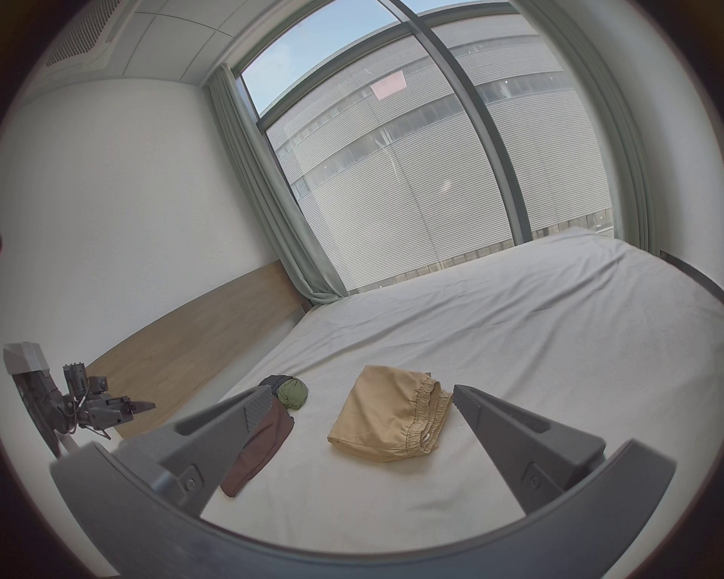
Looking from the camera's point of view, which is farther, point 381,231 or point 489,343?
point 381,231

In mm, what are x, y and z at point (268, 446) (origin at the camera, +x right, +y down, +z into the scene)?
(-260, 436, 422)

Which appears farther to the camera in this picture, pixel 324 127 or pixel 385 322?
pixel 324 127

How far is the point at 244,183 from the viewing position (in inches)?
51.40

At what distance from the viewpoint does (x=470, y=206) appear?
1.075 meters

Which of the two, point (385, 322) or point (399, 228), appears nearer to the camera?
point (385, 322)

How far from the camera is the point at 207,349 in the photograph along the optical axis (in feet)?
2.714

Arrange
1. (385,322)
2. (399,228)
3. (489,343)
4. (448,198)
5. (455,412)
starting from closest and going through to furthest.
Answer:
(455,412) < (489,343) < (385,322) < (448,198) < (399,228)

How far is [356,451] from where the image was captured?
338 mm

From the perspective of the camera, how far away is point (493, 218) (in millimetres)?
1053

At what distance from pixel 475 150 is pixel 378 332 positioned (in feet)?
3.962

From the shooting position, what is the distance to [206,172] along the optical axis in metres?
1.069

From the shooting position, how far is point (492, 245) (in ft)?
3.647

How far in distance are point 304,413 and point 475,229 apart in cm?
132.2

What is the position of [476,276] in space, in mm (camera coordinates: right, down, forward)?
(552, -64, 852)

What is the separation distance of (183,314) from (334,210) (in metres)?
1.176

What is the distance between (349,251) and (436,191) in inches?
29.44

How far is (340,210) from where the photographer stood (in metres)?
1.375

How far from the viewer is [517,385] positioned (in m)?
0.312

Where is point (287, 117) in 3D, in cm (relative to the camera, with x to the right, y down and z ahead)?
(-59.6, -138.3, 119.1)

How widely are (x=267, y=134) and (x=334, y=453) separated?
207.3cm

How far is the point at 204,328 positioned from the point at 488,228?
5.773ft

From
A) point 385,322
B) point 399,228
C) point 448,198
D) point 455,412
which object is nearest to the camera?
point 455,412
